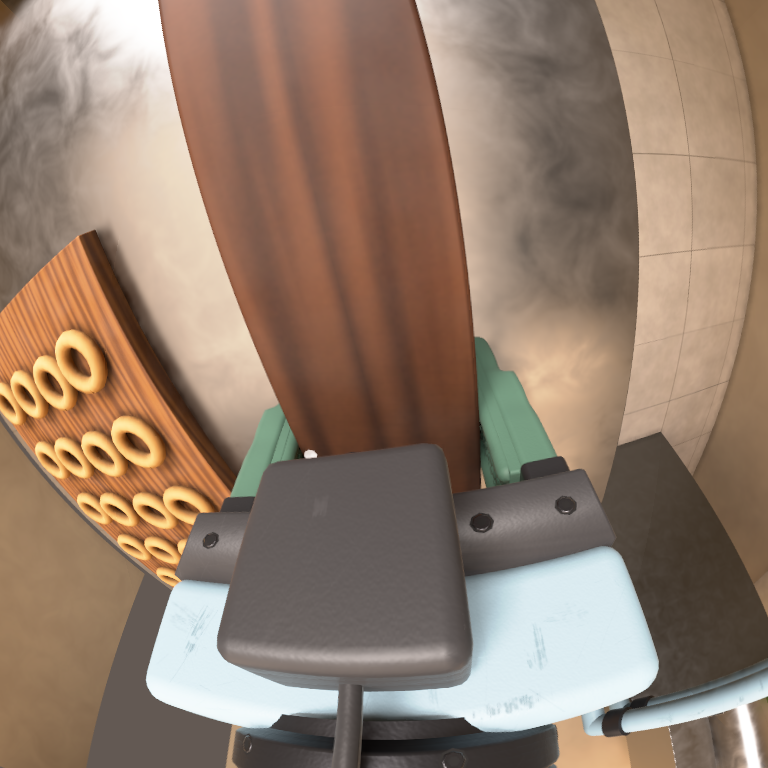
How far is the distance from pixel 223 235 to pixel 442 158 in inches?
2.15

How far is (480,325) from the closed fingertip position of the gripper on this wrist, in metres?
0.208

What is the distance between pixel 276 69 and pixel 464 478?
13.4 cm

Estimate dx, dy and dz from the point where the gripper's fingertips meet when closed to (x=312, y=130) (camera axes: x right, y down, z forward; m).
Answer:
(-0.019, -0.053, -0.095)

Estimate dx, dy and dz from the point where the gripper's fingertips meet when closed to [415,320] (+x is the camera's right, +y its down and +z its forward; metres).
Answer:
(0.005, -0.013, -0.069)

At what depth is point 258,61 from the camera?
0.052m

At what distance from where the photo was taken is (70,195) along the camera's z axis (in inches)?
9.56

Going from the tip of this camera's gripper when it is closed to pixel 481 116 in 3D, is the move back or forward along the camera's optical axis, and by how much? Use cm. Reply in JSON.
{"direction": "forward", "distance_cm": 7.0}

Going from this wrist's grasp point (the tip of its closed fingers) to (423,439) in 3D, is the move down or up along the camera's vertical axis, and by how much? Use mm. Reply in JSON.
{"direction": "down", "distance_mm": 20}

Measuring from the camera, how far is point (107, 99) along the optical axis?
19.2 cm

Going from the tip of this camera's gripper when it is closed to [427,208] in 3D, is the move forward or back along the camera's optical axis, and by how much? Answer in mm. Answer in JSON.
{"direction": "back", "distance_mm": 85}

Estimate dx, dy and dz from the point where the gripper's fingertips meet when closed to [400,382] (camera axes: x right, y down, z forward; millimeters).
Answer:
(2, 2, -59)

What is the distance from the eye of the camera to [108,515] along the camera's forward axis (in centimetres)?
49.7

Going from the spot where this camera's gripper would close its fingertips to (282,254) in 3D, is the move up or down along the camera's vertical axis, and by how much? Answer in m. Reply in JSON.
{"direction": "up", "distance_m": 0.028}

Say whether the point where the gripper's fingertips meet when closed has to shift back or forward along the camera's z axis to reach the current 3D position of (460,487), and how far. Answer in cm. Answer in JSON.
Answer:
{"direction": "back", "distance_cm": 3.3}

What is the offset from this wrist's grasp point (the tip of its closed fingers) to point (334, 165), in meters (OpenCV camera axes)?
(-0.014, -0.045, -0.091)

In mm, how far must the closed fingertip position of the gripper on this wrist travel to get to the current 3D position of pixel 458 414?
57

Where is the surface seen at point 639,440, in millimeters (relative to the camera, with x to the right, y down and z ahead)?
(1389, 307, 1571)

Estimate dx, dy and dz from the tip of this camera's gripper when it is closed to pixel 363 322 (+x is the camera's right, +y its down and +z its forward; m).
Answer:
(-0.008, -0.013, -0.069)

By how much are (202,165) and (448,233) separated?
2.41 inches
